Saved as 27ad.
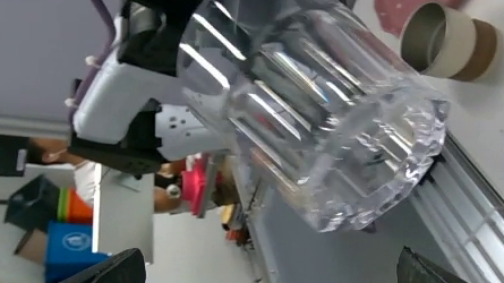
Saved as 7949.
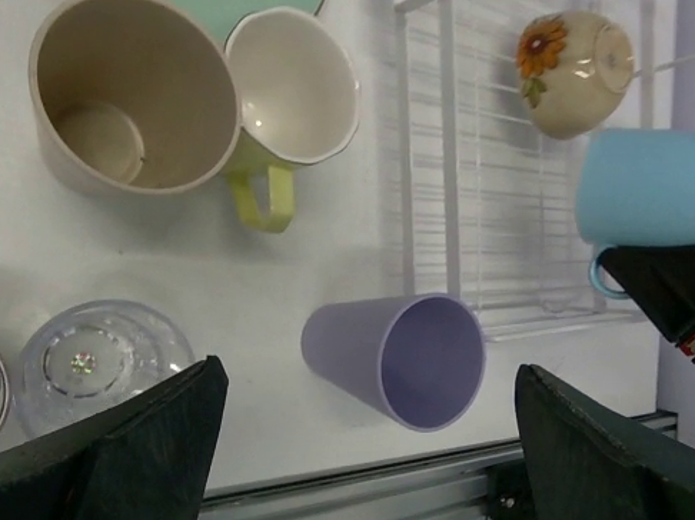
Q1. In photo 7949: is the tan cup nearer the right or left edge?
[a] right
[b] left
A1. b

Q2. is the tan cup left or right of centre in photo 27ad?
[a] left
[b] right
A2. b

